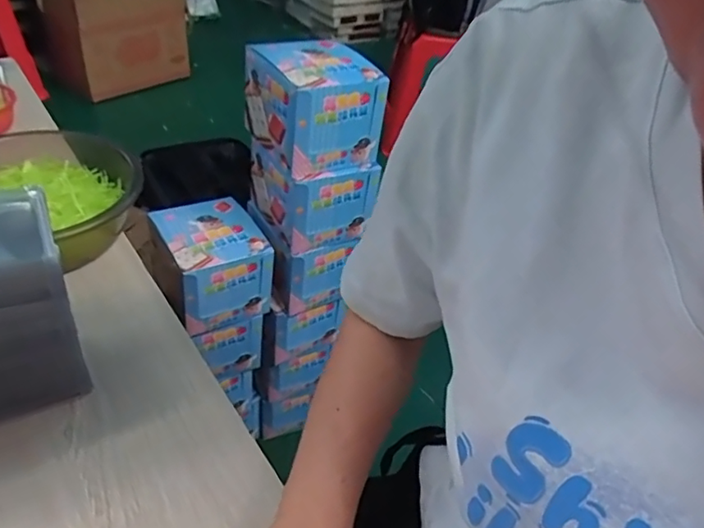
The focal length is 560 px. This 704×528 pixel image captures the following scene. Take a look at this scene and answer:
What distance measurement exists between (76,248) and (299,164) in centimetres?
33.0

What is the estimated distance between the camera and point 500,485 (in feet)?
0.83

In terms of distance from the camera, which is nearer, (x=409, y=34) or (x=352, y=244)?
(x=352, y=244)

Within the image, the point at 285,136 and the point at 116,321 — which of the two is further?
the point at 285,136

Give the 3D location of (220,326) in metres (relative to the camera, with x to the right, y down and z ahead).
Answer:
(-0.214, 0.102, 0.911)

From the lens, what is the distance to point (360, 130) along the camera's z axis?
32.58 inches

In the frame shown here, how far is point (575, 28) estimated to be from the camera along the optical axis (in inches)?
9.20

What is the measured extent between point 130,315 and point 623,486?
0.48m

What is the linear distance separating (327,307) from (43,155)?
1.704 ft

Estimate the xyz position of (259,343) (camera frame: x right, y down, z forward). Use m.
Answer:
(-0.164, 0.142, 0.992)

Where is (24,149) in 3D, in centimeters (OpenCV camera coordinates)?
(-39.5, -13.8, 67.4)

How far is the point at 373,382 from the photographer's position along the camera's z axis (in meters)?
0.42

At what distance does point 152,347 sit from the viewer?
0.55m

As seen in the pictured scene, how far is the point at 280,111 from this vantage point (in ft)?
2.58

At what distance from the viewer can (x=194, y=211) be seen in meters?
0.93

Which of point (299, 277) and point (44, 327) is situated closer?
point (44, 327)

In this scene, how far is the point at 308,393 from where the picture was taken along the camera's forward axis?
1154 millimetres

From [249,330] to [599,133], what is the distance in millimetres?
799

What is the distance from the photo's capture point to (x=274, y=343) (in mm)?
1039

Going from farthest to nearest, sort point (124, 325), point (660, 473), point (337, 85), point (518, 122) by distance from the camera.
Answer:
point (337, 85) → point (124, 325) → point (518, 122) → point (660, 473)

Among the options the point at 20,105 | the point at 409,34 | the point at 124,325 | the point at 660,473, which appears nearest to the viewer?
the point at 660,473

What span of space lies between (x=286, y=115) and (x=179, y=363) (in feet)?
1.28

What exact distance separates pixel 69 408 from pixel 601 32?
1.572 ft
